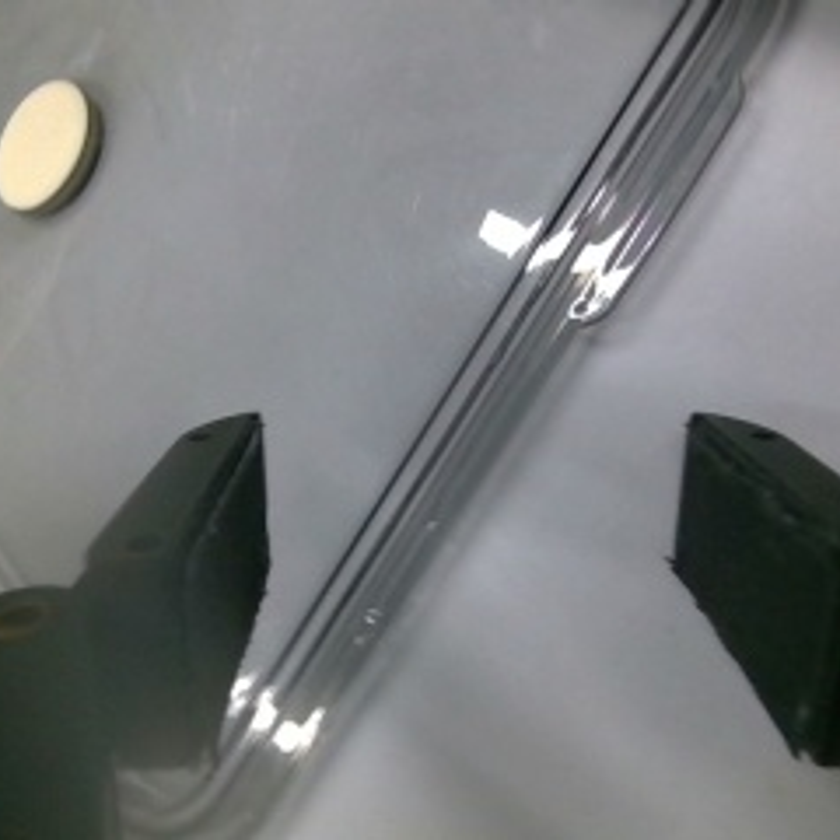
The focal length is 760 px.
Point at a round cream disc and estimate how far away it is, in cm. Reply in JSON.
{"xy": [50, 134], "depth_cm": 19.1}
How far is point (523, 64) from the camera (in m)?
0.133
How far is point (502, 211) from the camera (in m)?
0.129
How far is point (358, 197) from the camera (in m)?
0.145
